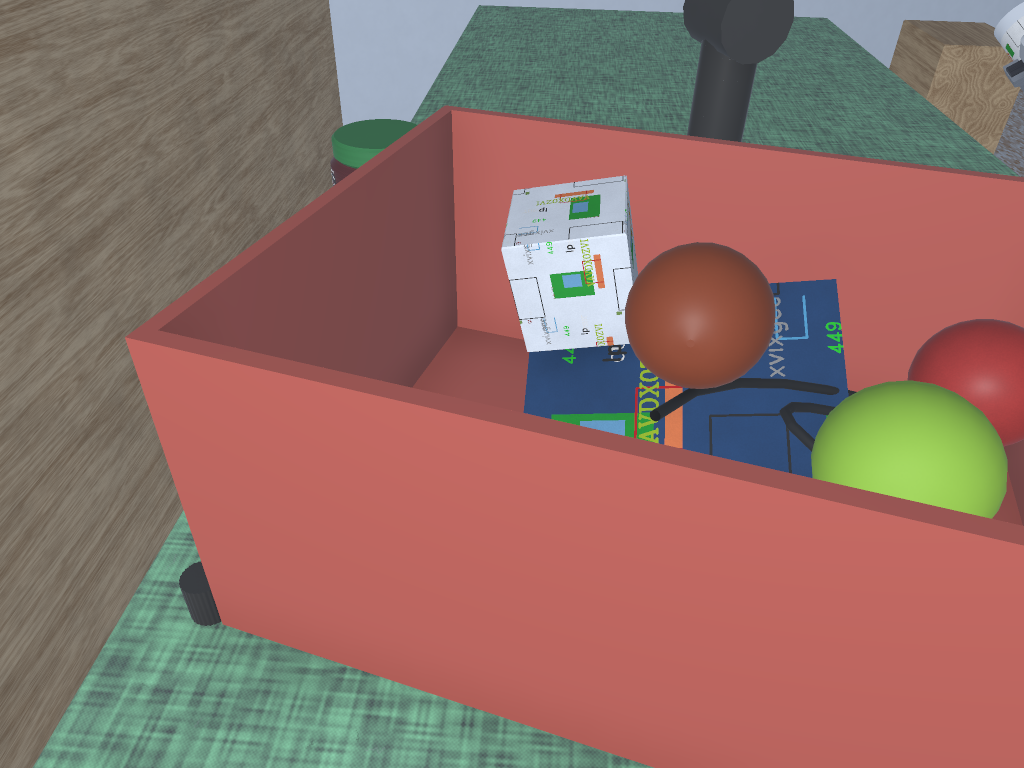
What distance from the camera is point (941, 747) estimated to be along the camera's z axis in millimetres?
259

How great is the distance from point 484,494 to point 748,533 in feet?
0.285

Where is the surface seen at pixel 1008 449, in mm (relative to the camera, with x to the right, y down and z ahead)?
(314, 41, 479)

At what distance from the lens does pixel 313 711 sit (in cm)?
34.1

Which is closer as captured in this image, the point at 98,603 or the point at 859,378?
the point at 859,378

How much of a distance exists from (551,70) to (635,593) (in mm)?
1118

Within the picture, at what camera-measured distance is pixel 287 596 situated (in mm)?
342

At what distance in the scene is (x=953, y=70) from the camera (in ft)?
7.936

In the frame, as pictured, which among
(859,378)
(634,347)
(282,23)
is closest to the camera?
(634,347)

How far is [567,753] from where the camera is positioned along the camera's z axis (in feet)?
1.076

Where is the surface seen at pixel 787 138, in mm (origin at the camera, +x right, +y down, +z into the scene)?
(355, -316, 978)

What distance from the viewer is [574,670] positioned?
302mm

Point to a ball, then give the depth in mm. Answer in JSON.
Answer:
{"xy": [700, 315], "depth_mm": 314}

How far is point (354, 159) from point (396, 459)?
0.315 metres

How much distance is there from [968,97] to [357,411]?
2846mm

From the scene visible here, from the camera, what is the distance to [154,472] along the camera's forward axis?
1.050m

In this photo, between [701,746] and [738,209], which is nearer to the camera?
[701,746]

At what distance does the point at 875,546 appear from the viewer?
21.9 centimetres
